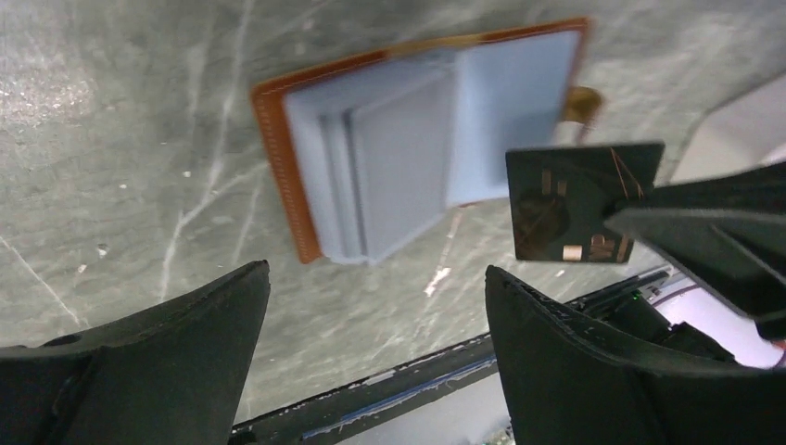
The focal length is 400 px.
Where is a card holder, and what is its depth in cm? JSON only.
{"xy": [391, 124], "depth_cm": 16.0}
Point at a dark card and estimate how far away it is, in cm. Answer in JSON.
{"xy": [568, 183], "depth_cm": 16.8}
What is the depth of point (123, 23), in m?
0.12
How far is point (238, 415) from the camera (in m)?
0.31
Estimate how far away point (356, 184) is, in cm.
17.0
